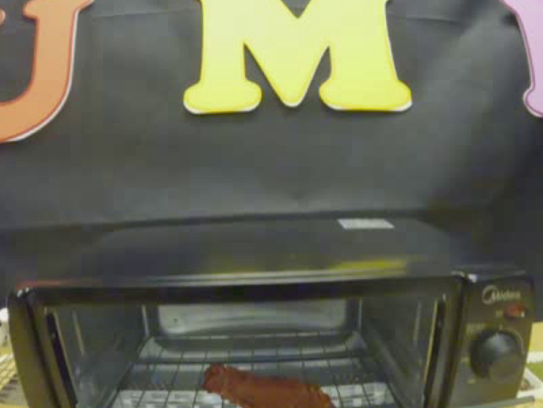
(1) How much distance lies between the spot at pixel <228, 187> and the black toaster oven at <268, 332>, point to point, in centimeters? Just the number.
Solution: 27.1
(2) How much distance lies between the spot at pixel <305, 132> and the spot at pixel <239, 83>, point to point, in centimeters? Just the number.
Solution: 13.3
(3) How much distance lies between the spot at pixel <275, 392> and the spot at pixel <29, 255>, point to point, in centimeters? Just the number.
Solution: 50.1
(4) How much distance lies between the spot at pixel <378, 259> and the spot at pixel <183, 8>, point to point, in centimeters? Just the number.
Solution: 58.7
